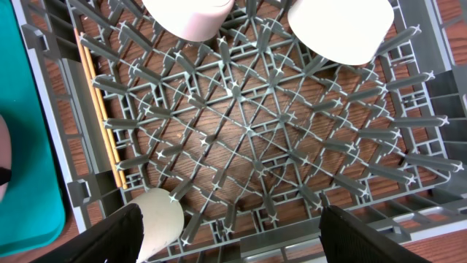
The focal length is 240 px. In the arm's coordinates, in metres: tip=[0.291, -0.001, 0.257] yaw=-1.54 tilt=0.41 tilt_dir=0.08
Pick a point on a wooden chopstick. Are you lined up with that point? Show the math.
Wooden chopstick: at (111, 149)
Going straight down, the gripper lands at: (236, 151)
Gap right in the image: about -0.180 m
Gap up in the image: about 0.004 m
Image right, in the arm's axes = (cos(yaw), sin(yaw)) = (cos(-1.54), sin(-1.54)) = (0.031, -1.000)
Image up, in the arm's axes = (-sin(yaw), cos(yaw)) = (1.000, 0.031)
Move = gap right * image right + gap up * image up = -0.180 * (0.031, -1.000) + 0.004 * (1.000, 0.031) = (-0.002, 0.180) m
Target = tip + move = (0.291, -0.001) + (-0.002, 0.180) = (0.289, 0.179) m
Length of the move = sqrt((-0.002)^2 + 0.180^2) = 0.180 m
Lined up (within 0.02 m)? 0.180 >= 0.02, so no
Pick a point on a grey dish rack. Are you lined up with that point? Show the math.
Grey dish rack: at (417, 50)
Going straight down, the gripper lands at: (236, 151)
Gap right in the image: about 0.251 m
Gap up in the image: about 0.142 m
Image right, in the arm's axes = (cos(yaw), sin(yaw)) = (cos(-1.54), sin(-1.54)) = (0.031, -1.000)
Image up, in the arm's axes = (-sin(yaw), cos(yaw)) = (1.000, 0.031)
Move = gap right * image right + gap up * image up = 0.251 * (0.031, -1.000) + 0.142 * (1.000, 0.031) = (0.150, -0.247) m
Target = tip + move = (0.291, -0.001) + (0.150, -0.247) = (0.441, -0.248) m
Length of the move = sqrt(0.150^2 + (-0.247)^2) = 0.289 m
Lined up (within 0.02 m)? 0.289 >= 0.02, so no
